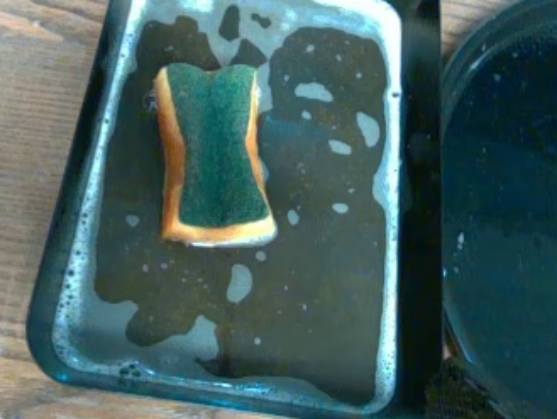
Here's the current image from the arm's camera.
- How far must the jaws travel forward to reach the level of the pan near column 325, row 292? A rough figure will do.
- The forward distance from the fingertips along the approach axis to the pan near column 325, row 292 is 16 centimetres.
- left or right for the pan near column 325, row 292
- Aligning the TCP with the pan near column 325, row 292 requires a shift to the right.
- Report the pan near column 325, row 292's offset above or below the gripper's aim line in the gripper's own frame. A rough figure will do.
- The TCP, moving up or down in the gripper's frame to center on the pan near column 325, row 292, needs to go 10 centimetres down.
